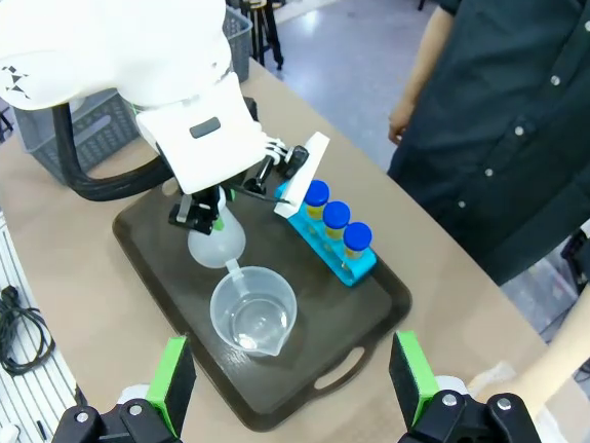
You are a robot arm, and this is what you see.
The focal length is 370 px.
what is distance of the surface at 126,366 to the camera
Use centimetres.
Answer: 46.8 cm.
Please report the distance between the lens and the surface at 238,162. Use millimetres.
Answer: 247 mm.
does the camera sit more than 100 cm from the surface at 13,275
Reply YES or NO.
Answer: NO.
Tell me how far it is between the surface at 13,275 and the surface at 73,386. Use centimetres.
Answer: 29.4 cm.
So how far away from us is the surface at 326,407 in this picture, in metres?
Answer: 0.455 m.
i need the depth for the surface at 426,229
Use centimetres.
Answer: 57.3 cm.
